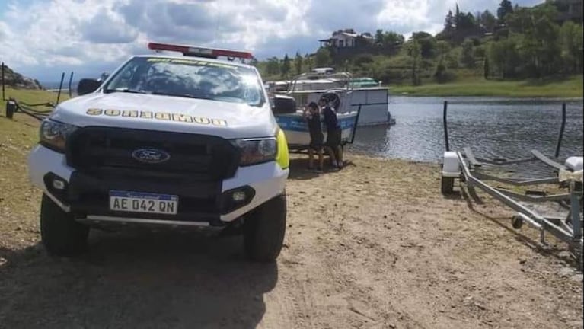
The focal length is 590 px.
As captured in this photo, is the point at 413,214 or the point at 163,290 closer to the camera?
the point at 163,290

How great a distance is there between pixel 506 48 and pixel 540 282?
2599 millimetres

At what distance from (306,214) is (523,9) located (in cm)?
530

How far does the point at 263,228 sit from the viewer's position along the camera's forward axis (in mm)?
4875

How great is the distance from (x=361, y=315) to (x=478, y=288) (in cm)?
124

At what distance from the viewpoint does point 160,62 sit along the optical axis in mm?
5984

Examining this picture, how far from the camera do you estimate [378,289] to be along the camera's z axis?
479 cm

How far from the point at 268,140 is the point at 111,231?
4.84 feet

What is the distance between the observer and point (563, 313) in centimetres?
438

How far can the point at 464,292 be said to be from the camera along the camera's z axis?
477 centimetres

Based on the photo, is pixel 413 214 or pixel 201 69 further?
pixel 413 214

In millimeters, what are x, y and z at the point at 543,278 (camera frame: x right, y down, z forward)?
(2211, 1002, 5188)

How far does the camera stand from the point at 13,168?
930 cm

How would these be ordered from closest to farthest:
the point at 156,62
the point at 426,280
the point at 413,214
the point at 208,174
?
1. the point at 208,174
2. the point at 426,280
3. the point at 156,62
4. the point at 413,214

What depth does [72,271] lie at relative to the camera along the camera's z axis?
15.1 ft

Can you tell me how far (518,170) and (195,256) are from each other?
8578 mm

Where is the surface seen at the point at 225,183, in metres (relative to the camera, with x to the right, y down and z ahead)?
(-0.47, 0.14, 4.16)

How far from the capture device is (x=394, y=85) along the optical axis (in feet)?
234

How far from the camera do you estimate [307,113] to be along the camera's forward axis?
13594 millimetres

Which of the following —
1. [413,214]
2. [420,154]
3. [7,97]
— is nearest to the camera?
[413,214]

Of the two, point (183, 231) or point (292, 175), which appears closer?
point (183, 231)

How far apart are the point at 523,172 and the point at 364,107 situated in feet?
82.8

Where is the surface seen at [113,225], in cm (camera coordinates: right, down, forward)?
(-129, 44, 427)
